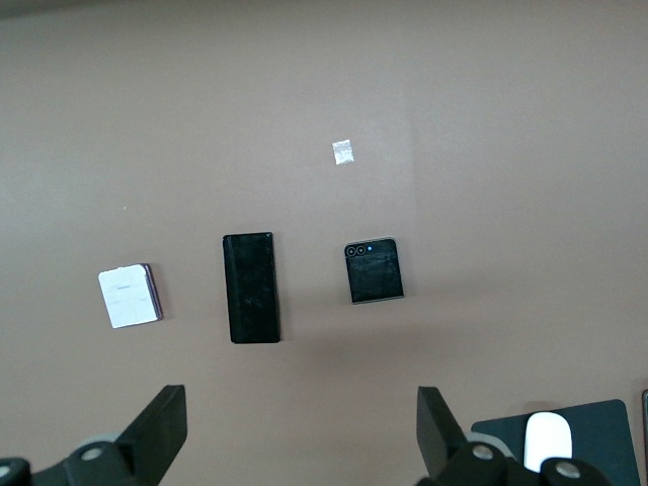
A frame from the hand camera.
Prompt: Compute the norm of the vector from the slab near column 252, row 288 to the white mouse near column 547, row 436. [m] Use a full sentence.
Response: The white mouse near column 547, row 436 lies at a distance from the slab near column 252, row 288 of about 0.45 m.

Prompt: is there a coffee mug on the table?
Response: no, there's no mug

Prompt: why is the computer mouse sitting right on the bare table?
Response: it isn't on the bare table, it's resting on a dark mat.

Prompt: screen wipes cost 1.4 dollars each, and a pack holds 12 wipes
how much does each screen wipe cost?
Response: 1.4 dollars

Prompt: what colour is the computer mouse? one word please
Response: white

